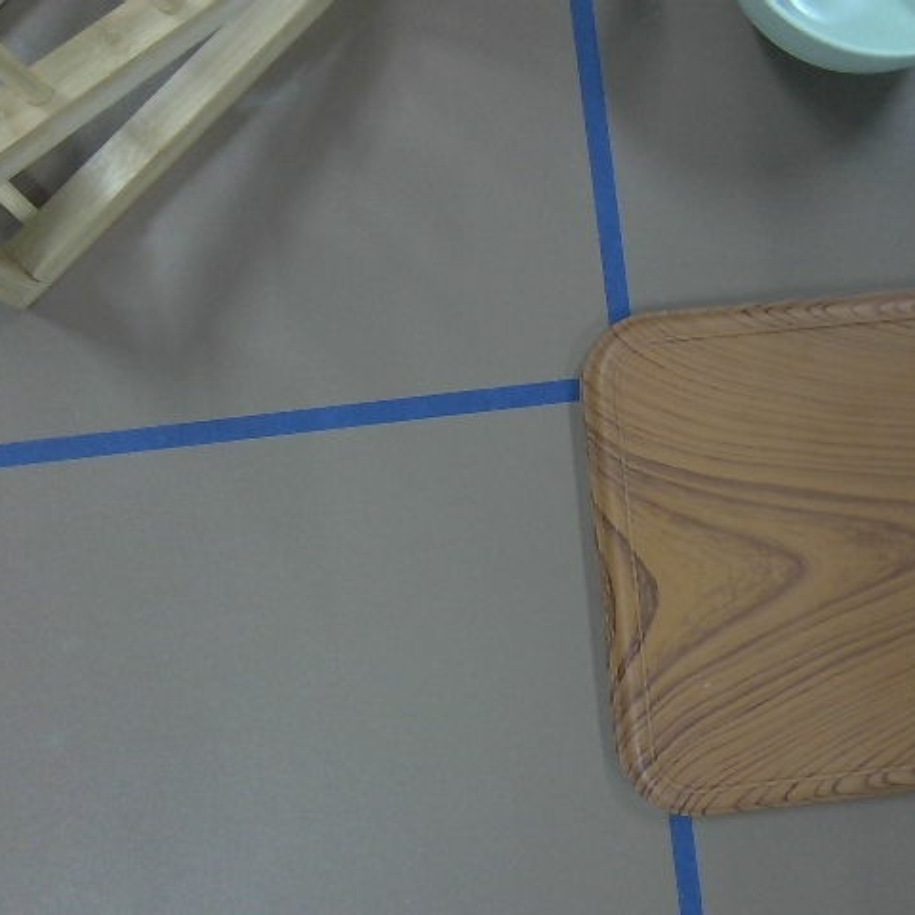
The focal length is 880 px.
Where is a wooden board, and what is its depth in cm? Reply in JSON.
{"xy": [872, 506], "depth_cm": 38.3}
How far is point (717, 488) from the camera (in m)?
0.381
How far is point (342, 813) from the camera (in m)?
0.385
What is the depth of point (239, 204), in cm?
39.0
